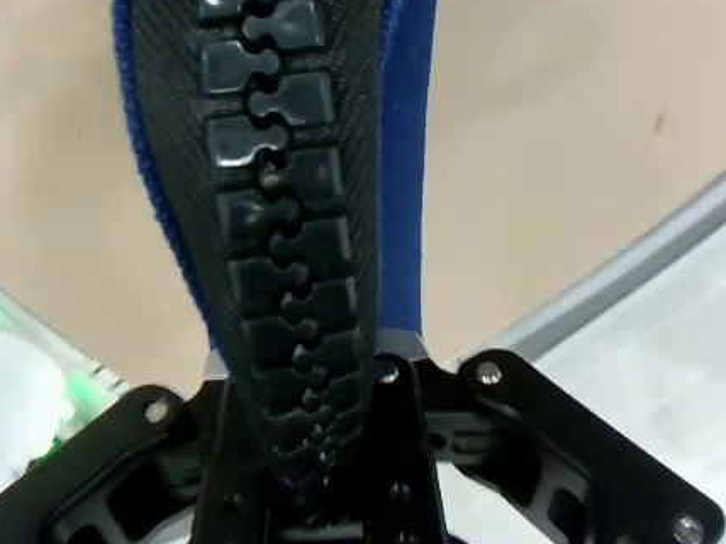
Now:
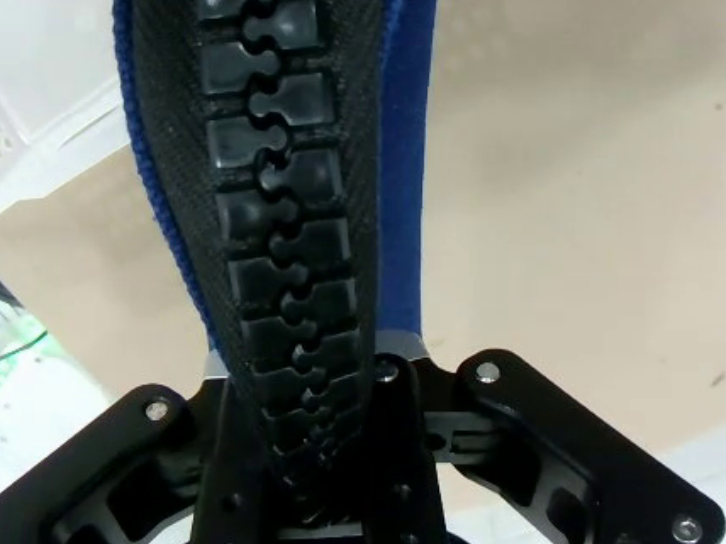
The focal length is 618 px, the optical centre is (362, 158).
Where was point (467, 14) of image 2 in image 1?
out of view
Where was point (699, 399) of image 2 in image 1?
[632, 150]
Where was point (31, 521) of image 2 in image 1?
on the gripper
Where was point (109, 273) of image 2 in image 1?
out of view
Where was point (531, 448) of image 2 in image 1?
on the gripper
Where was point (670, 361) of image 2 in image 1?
[580, 108]
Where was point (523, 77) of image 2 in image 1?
out of view
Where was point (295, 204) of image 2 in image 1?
on the gripper
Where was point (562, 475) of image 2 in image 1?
on the gripper
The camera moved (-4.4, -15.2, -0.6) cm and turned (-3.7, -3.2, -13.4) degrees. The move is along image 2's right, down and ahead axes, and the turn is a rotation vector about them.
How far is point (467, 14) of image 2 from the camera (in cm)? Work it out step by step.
In image 1: out of view, so can't triangulate
Depth by eye ≈ 30.2 cm
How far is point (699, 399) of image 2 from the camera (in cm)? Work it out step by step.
In image 1: (632, 150)
Lens distortion: too large to triangulate
Depth by eye ≈ 36.1 cm
